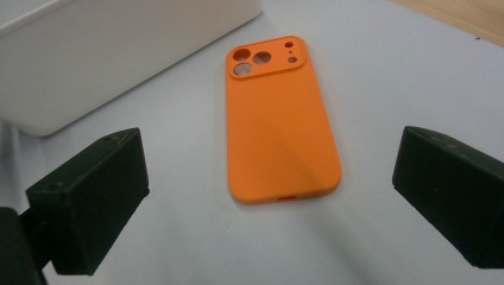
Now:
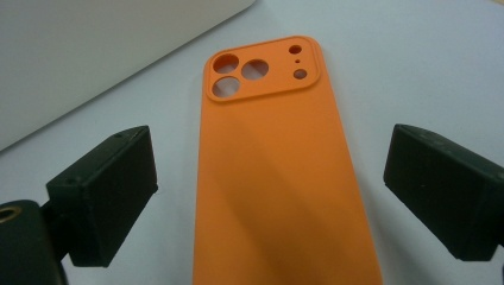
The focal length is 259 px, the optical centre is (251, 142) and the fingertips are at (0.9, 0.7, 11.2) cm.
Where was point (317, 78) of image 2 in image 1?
[304, 62]
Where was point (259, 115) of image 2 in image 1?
[266, 86]
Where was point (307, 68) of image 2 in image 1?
[297, 56]
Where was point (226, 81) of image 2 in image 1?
[242, 66]
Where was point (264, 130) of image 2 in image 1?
[269, 94]
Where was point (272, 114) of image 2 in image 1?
[274, 85]
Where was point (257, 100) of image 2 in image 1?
[264, 77]
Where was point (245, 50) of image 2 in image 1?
[254, 46]
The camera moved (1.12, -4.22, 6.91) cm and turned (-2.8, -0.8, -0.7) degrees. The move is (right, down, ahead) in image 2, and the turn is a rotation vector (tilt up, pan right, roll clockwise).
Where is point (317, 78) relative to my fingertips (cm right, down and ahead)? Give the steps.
Match in image 1: (304, 62)
Lens distortion: small
Without the rotation = (304, 62) rotated by (2.8, 0.8, 0.7) degrees = (310, 48)
Disparity in y = 48 - 78 = -30 px
Pixels from centre = 48 - 142 = -94 px
Depth = (focal length * move down - pixels from centre * move ahead) / disparity = (259 * (-4.22) - (-94) * 6.91) / (-30) = (-1092.98 - (-649.54)) / (-30) = -443.44 / (-30) = 14.8 cm
Right of the camera = (x - centre x) * depth / focal length = (317 - 251) * 14.8 / 259 = 3.8 cm
Down from the camera = (y - centre y) * depth / focal length = (78 - 142) * 14.8 / 259 = -3.7 cm
From the fingertips = (right, down, depth) - fingertips = (3.8, -3.7, 14.8) - (0.9, 0.7, 11.2) = (2.9, -4.4, 3.6) cm
Would the fingertips close on that exact spot? no
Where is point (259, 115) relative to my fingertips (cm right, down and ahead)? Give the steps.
Match in image 1: (266, 86)
Lens distortion: small
Without the rotation = (266, 86) rotated by (2.8, 0.8, 0.7) degrees = (271, 73)
Disparity in y = 73 - 115 = -42 px
Pixels from centre = 73 - 142 = -69 px
Depth = (focal length * move down - pixels from centre * move ahead) / disparity = (259 * (-4.22) - (-69) * 6.91) / (-42) = (-1092.98 - (-476.79)) / (-42) = -616.19 / (-42) = 14.7 cm
Right of the camera = (x - centre x) * depth / focal length = (259 - 251) * 14.7 / 259 = 0.5 cm
Down from the camera = (y - centre y) * depth / focal length = (115 - 142) * 14.7 / 259 = -1.5 cm
From the fingertips = (right, down, depth) - fingertips = (0.5, -1.5, 14.7) - (0.9, 0.7, 11.2) = (-0.4, -2.2, 3.5) cm
Would the fingertips close on that exact spot? no
